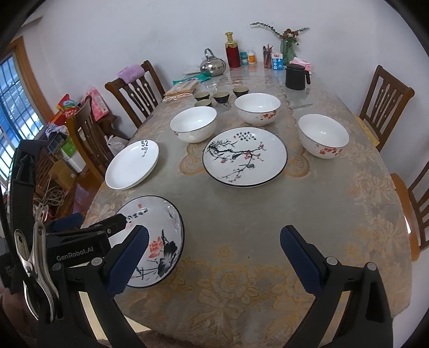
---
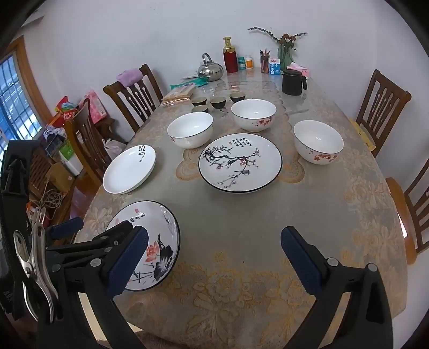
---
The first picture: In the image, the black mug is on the right.
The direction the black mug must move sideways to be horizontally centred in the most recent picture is left.
